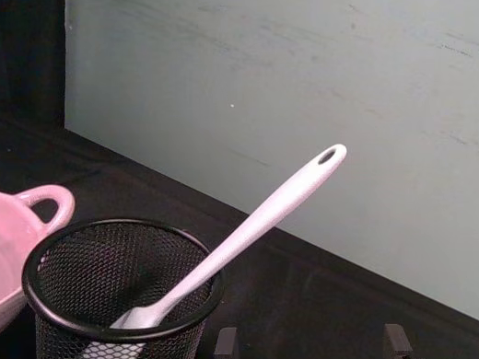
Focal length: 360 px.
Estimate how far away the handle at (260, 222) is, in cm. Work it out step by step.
True size: about 13.3 cm
Endpoints: (161, 312), (344, 146)
Size in pixels = sqrt((344 - 161)^2 + (312 - 146)^2) = 247 px
Distance from the camera = focal length * true size / size in pixels = 360 * 13.3 / 247 = 19.4 cm
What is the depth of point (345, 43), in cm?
62.6
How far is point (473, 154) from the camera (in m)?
0.63
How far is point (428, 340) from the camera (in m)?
0.36
